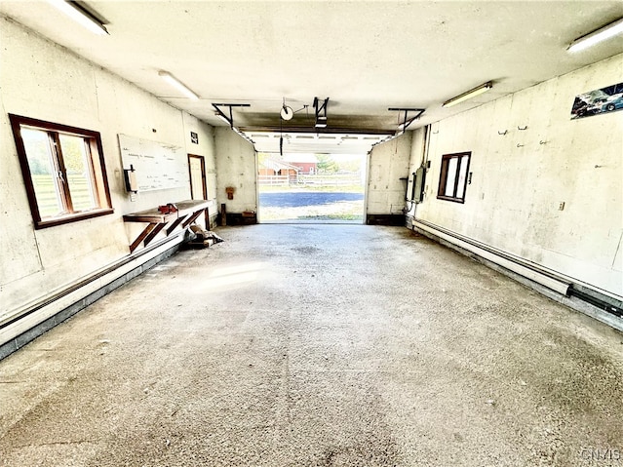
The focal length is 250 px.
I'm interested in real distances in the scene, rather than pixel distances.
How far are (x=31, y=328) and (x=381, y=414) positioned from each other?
130 inches

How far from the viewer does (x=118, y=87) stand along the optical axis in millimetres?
3788

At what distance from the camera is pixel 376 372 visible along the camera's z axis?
2.16 m

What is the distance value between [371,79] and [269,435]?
14.2 feet

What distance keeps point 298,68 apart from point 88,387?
399 cm

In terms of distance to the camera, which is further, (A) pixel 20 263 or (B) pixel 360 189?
(B) pixel 360 189

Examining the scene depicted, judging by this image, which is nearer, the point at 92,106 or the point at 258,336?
the point at 258,336

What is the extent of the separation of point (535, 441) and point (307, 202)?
42.1 feet

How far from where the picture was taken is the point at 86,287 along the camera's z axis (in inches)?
123

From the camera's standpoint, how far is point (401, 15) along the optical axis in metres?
2.21

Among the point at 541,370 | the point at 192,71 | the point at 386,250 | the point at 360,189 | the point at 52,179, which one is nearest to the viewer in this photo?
the point at 541,370

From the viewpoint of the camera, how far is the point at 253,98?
4875mm

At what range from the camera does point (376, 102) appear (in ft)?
16.7

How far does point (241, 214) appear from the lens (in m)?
8.60

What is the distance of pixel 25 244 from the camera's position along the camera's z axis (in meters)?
2.50

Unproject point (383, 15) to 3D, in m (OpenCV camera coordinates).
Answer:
(0.63, -1.90, 2.21)

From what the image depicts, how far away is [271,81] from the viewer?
12.8ft

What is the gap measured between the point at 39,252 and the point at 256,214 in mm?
6130

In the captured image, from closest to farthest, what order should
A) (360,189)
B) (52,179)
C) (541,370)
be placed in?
(541,370), (52,179), (360,189)

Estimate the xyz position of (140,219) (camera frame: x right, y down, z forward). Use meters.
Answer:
(-2.64, -0.21, 3.94)

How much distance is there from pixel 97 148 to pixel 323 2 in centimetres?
336

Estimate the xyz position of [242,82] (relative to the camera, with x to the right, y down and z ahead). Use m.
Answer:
(-1.08, -2.35, 3.96)

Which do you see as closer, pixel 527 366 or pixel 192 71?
pixel 527 366
